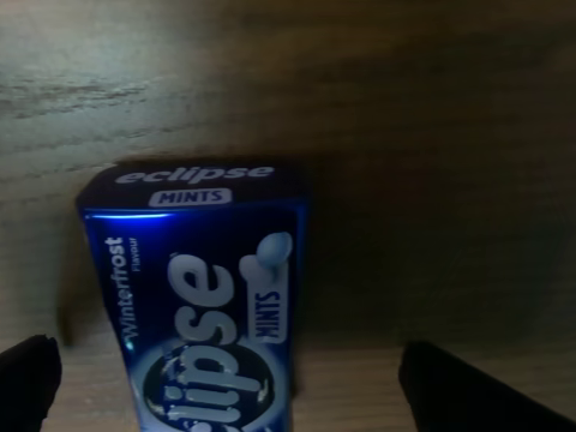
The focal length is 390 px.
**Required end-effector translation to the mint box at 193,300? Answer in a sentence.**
The three-part move needed to put the fingertips on the mint box at 193,300 is 0.7 cm to the left, 2.8 cm up and 1.8 cm back.

